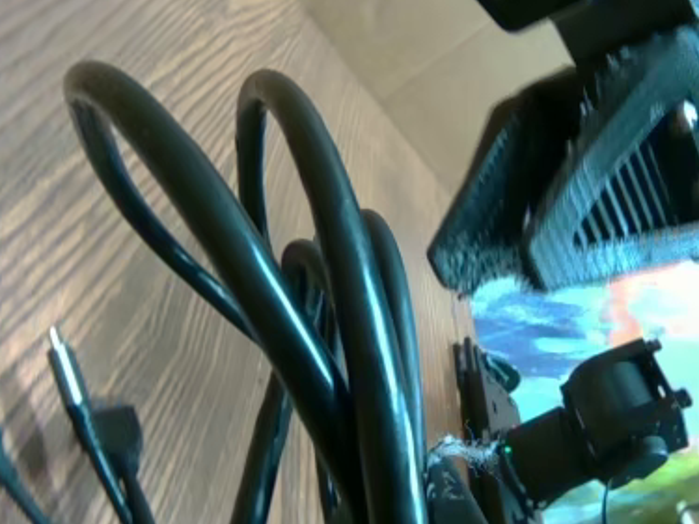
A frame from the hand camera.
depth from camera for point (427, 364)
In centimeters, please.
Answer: approximately 54.1 centimeters
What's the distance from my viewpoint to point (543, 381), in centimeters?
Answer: approximately 123.1 centimeters
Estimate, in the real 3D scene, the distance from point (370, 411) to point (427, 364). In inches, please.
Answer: approximately 19.1 inches
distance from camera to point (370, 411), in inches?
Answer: approximately 2.7 inches
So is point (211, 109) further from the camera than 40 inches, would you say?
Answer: no
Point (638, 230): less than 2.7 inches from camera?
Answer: no
